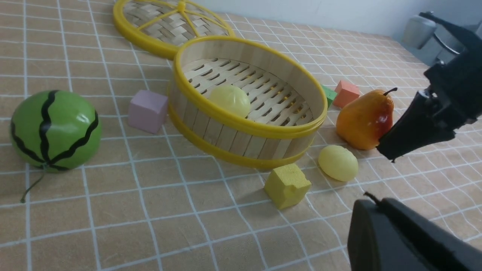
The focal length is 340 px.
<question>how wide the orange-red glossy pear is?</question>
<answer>7.9 cm</answer>
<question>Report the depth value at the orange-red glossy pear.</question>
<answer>50.0 cm</answer>
